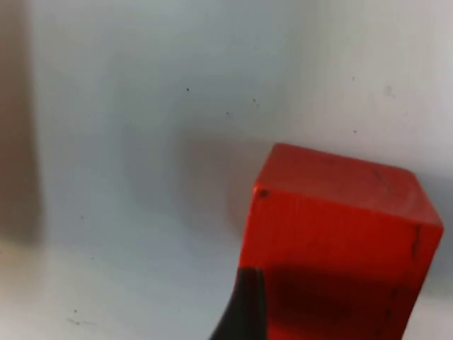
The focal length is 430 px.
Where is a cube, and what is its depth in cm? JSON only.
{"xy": [340, 234], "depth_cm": 11.3}
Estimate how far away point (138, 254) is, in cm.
18.5
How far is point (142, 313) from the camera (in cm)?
19.4
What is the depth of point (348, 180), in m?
0.129
